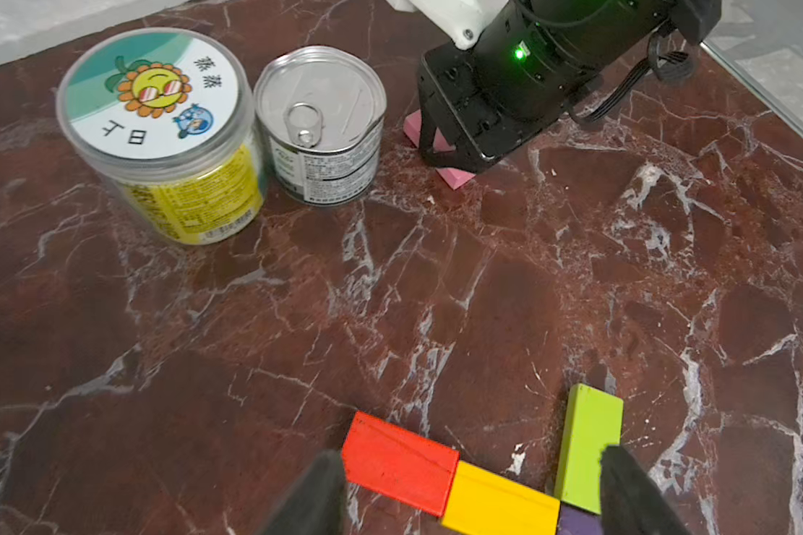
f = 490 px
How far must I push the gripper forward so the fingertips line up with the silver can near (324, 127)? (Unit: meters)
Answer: 0.209
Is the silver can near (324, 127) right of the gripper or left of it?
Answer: left
